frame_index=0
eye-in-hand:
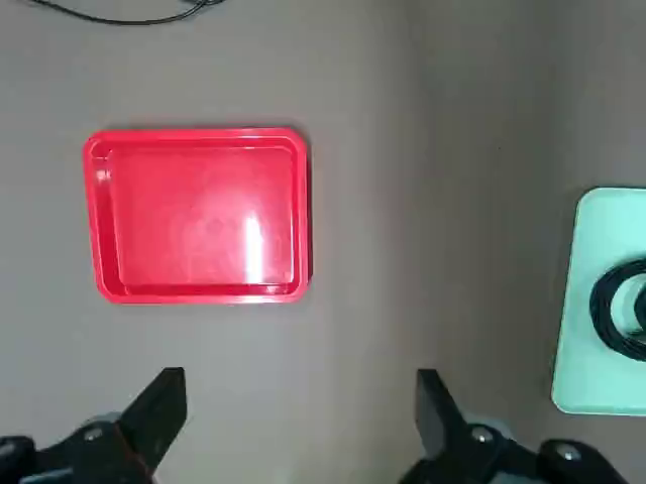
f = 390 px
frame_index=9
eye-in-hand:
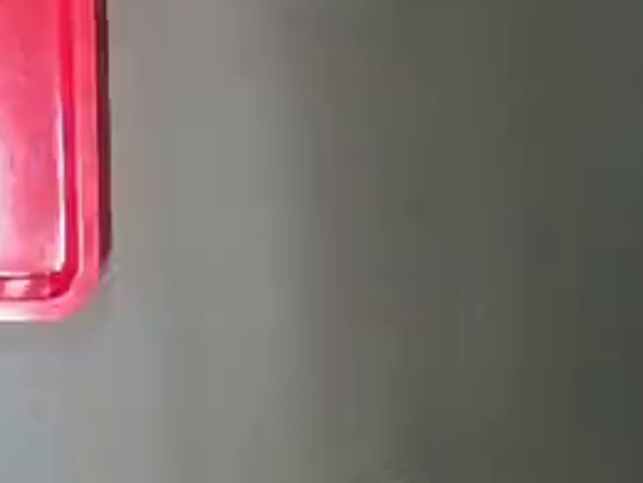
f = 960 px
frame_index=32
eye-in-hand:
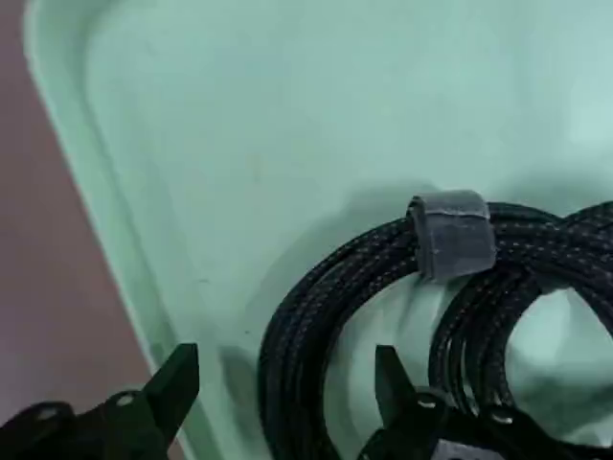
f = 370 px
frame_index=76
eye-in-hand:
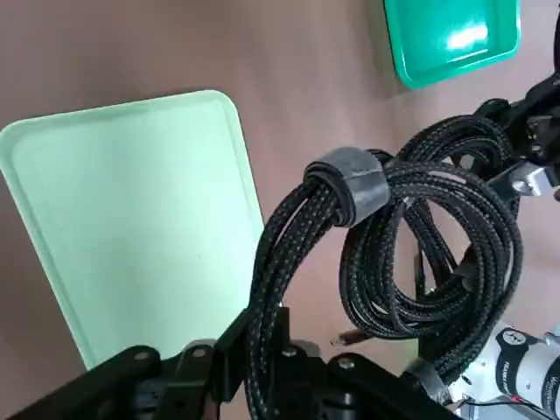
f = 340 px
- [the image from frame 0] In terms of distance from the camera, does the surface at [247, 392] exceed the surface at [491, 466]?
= yes
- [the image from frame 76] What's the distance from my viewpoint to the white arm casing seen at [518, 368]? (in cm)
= 64.9
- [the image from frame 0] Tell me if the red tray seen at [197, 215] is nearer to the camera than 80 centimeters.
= yes
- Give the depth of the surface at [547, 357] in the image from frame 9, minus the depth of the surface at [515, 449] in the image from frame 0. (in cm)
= 58.8
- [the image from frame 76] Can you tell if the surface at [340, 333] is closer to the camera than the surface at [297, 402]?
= no
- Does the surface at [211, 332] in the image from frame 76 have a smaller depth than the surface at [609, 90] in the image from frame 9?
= yes
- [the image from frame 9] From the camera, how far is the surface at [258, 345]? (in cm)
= 65.0
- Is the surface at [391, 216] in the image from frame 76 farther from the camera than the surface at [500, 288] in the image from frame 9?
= no
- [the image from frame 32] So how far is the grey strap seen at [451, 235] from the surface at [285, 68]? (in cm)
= 8.4
